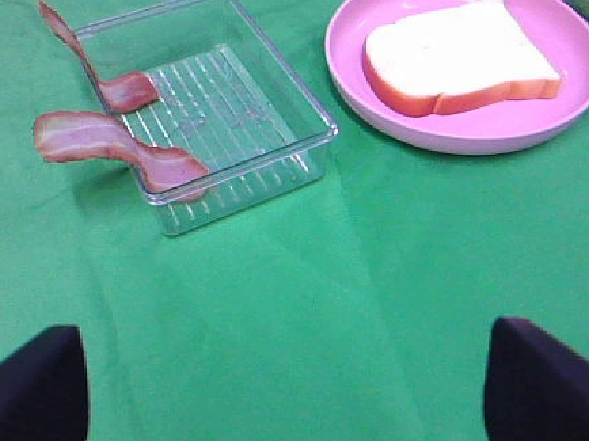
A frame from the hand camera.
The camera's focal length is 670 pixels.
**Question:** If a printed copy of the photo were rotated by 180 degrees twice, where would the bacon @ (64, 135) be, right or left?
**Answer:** left

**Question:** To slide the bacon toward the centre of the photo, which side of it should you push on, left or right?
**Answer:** left

